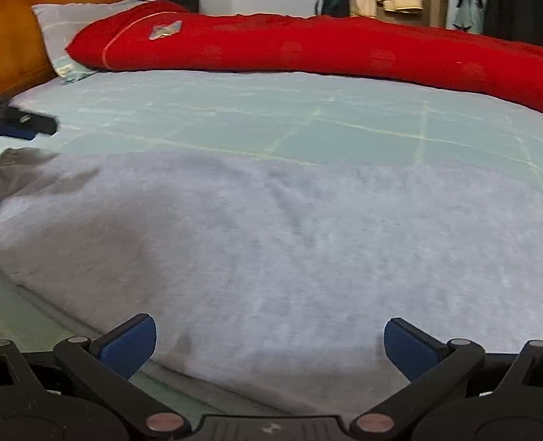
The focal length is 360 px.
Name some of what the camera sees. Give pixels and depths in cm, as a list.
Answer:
- grey garment [308,253]: 24.4 cm
- long red quilt [379,51]: 66.8 cm
- pale green checked sheet [284,114]: 51.2 cm
- pillow [63,32]: 101.3 cm

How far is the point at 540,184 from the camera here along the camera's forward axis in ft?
1.082

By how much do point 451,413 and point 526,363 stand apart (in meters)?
0.032

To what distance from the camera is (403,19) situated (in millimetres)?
1529

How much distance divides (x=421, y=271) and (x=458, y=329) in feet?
0.166

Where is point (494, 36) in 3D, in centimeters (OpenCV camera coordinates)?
(95.8, -81.3, 117.0)

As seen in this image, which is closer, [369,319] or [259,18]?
[369,319]

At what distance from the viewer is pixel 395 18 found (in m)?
1.538

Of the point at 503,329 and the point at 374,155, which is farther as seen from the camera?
the point at 374,155

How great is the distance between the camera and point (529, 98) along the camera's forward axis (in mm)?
575

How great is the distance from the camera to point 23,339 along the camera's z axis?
190 millimetres

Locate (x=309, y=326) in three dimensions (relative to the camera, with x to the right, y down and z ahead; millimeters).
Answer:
(21, 60, 195)

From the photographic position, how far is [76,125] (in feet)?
1.807

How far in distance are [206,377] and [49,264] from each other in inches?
6.70

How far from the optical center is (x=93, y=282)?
22.9 centimetres

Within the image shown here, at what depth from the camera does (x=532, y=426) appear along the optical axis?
0.043 metres

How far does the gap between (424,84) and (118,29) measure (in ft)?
3.152

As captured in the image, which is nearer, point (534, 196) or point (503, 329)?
point (503, 329)
